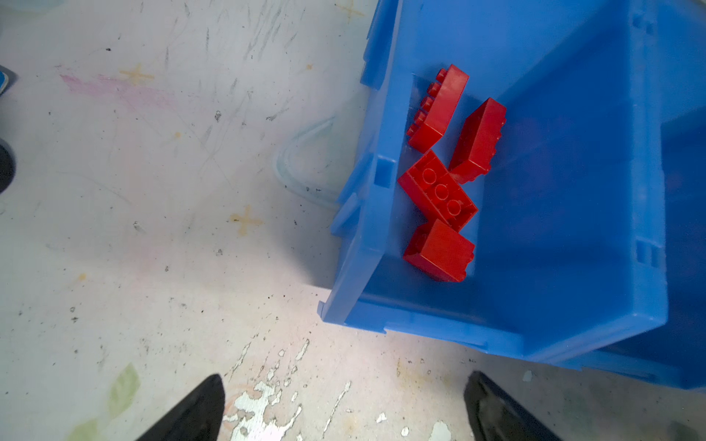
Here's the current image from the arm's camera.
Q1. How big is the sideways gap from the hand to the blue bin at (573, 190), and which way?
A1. Around 0.150 meters right.

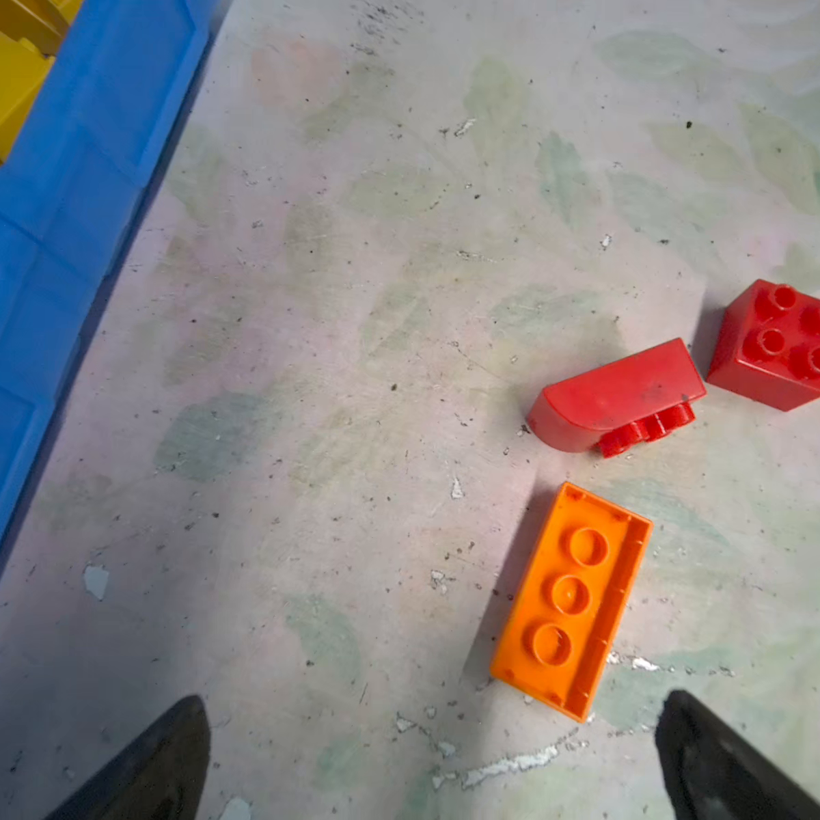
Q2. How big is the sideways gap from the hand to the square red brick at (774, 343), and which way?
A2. Around 0.115 meters right.

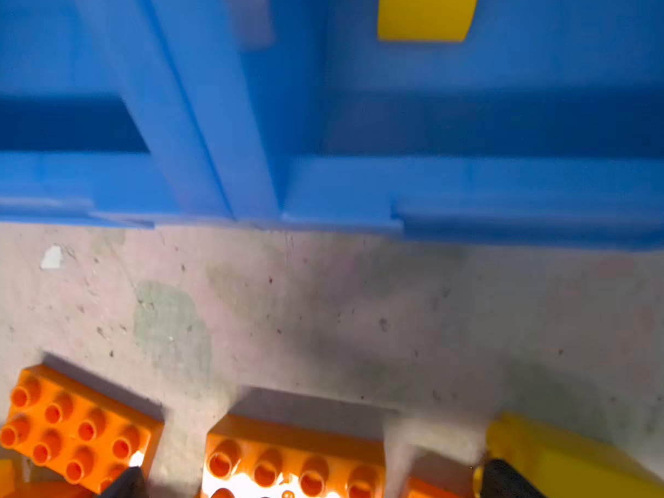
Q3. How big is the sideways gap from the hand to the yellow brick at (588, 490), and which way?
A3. Around 0.080 meters right.

